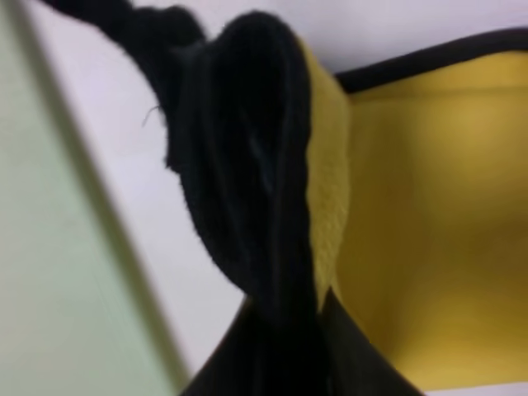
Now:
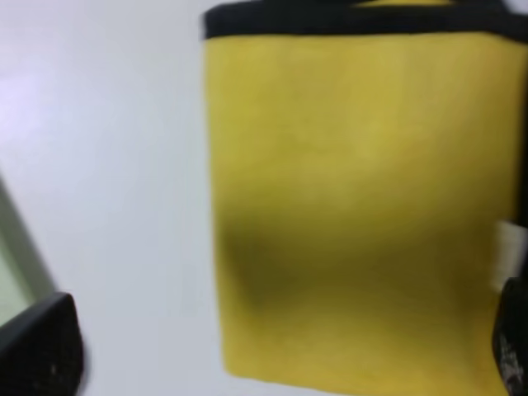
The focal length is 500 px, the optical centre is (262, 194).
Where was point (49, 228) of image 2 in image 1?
[167, 279]
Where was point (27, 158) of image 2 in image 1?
[149, 221]
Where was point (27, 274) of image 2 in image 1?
[149, 321]
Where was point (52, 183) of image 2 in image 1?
[169, 241]
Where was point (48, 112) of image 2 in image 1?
[165, 181]
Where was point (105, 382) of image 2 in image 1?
out of view
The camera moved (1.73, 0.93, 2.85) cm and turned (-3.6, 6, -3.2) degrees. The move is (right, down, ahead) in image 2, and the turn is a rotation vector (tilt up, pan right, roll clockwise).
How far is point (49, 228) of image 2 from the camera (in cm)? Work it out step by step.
Same point in image 1: (167, 279)
Lens distortion: small
With the camera's turn undone = (167, 279) rotated by (3.6, -6, 3.2) degrees = (109, 242)
Parallax in x = 109 − 49 = 60 px
Pixels from centre = 109 − 262 = -153 px
Depth = (focal length × move right − pixels from centre × move ahead) / parallax = (500 × 1.73 − (-153) × 2.85) / 60 = (865 − (-436.05)) / 60 = 1301.05 / 60 = 21.7 cm
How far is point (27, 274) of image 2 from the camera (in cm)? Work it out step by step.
Same point in image 1: (149, 321)
Lens distortion: small
With the camera's turn undone = (149, 321) rotated by (3.6, -6, 3.2) degrees = (88, 283)
Parallax in x = 88 − 27 = 61 px
Pixels from centre = 88 − 262 = -174 px
Depth = (focal length × move right − pixels from centre × move ahead) / parallax = (500 × 1.73 − (-174) × 2.85) / 61 = (865 − (-495.9)) / 61 = 1360.9 / 61 = 22.3 cm
